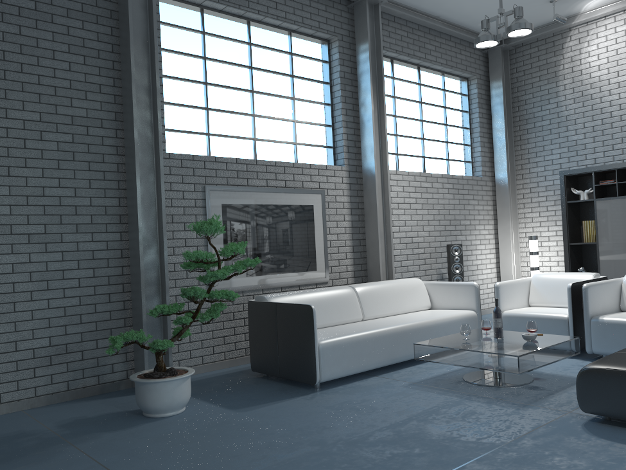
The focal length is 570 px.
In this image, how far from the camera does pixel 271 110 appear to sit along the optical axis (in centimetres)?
612

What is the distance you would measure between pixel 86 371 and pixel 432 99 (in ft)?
18.8

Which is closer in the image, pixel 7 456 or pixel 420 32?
pixel 7 456

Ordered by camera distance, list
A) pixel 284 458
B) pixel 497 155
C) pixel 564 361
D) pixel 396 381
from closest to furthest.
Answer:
pixel 284 458
pixel 396 381
pixel 564 361
pixel 497 155

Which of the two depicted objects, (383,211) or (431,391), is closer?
(431,391)

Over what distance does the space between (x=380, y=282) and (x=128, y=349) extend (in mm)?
2511

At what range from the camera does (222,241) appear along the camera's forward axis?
539 centimetres

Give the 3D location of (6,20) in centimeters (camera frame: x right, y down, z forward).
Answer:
(-229, -160, 429)

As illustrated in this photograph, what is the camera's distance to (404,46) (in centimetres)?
733

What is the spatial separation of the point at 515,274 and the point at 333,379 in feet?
15.5

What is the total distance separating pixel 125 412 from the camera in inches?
158

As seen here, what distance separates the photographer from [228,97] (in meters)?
5.77

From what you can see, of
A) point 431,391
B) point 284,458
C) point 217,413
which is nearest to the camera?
point 284,458

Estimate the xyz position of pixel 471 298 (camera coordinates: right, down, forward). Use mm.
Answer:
(1607, 644, 5749)

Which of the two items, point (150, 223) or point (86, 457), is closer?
point (86, 457)

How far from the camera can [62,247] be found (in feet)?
14.7

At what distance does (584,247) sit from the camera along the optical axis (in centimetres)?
751

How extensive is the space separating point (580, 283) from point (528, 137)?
12.3 feet

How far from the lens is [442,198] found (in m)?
7.69

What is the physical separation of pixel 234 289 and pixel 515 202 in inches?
191

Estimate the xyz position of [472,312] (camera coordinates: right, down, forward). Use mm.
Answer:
(1588, 775, 5656)

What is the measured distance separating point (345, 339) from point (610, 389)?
1.95 meters

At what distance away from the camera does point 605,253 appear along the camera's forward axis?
6957mm
